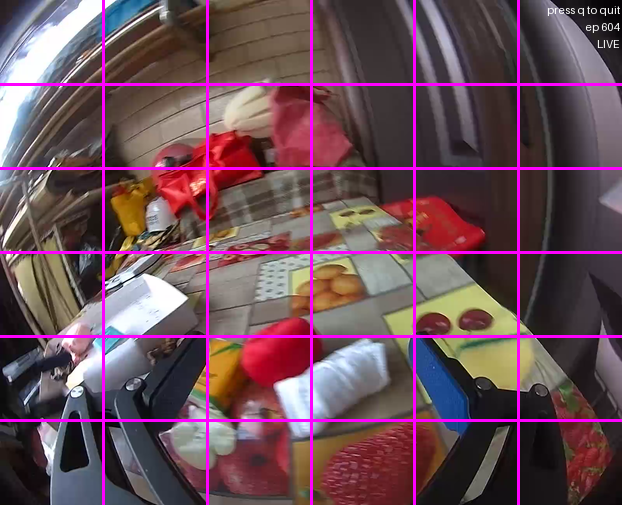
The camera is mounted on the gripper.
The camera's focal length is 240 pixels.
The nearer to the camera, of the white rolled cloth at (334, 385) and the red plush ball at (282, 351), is the white rolled cloth.
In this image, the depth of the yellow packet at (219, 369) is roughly 7.4 inches.
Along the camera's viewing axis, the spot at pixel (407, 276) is 11.4 inches out.
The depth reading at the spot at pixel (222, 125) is 38.0 inches.
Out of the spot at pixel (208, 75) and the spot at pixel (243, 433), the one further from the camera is the spot at pixel (208, 75).
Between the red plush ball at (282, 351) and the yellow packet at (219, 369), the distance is 2.7 inches.
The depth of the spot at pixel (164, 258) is 24.8 inches.
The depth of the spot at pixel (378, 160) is 28.4 inches.
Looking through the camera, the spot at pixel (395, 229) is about 16.9 inches away.
